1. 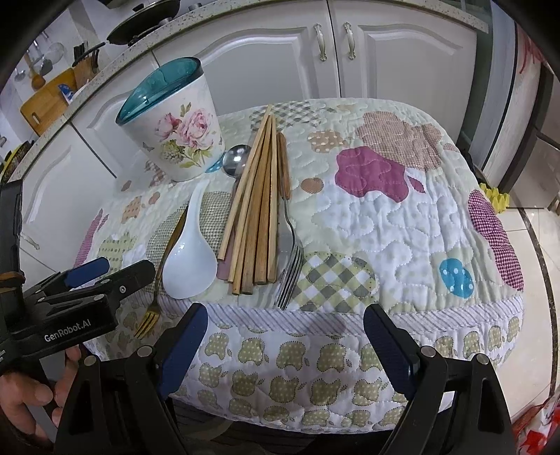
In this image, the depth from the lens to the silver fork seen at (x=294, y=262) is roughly 16 cm.
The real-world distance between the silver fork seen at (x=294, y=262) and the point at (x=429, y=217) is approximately 12 cm.
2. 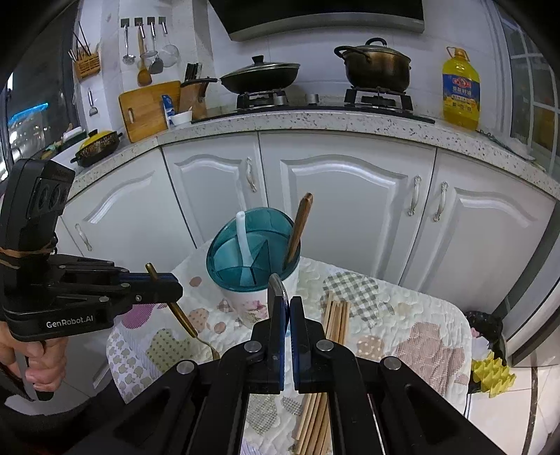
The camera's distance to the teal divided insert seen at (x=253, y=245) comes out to 32 cm.
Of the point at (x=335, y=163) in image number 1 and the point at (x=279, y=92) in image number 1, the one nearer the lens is the point at (x=335, y=163) in image number 1.
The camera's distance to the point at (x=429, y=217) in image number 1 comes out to 15 cm.
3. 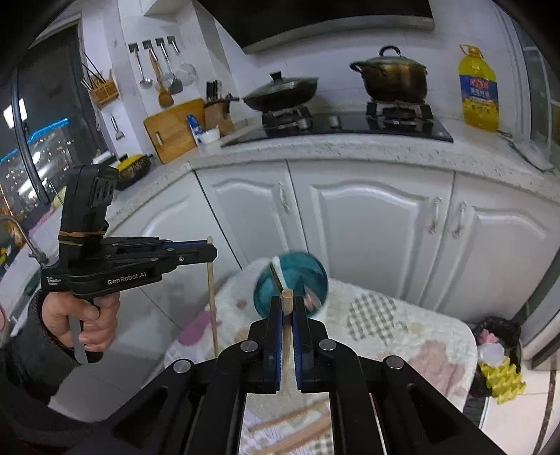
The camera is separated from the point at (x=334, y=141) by 44 cm.
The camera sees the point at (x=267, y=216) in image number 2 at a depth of 30 cm.
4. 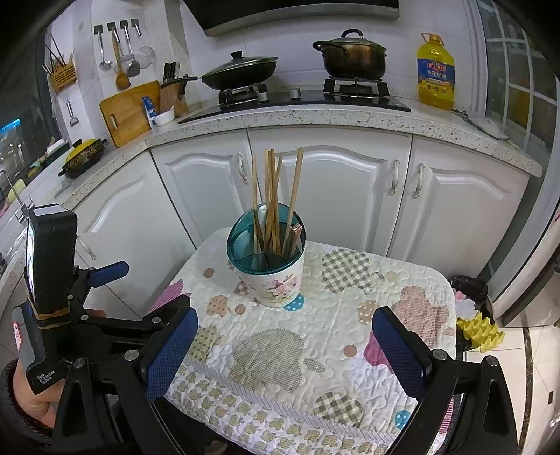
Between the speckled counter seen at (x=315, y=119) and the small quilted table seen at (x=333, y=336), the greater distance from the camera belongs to the speckled counter.
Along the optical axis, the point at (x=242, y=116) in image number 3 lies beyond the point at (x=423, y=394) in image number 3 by 105 cm.
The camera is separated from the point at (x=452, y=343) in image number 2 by 23 cm.
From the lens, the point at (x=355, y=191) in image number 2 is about 50 cm away.
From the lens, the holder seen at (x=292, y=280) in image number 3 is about 38 cm away.
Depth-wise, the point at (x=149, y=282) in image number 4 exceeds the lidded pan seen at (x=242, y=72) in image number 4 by 23 cm.
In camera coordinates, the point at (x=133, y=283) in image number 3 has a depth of 13 cm.
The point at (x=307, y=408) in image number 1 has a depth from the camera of 11 cm.
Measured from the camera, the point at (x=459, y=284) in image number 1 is 12 cm away.
